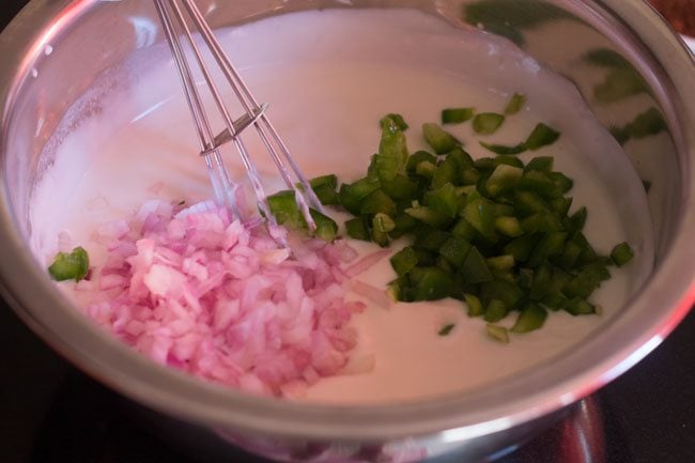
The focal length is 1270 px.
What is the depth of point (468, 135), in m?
0.345
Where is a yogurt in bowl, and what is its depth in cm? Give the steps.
Position in the image: (342, 142)
Edges: (68, 121), (650, 228)
Apparent span = √((650 - 68)² + (228 - 121)²) = 592 px
Physical span ≈ 16.0 cm
Distance from the camera = focal length × physical span / apparent span = 1270 × 16.0 / 592 = 34.3 cm
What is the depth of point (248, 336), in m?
0.280
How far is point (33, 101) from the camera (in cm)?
30.5
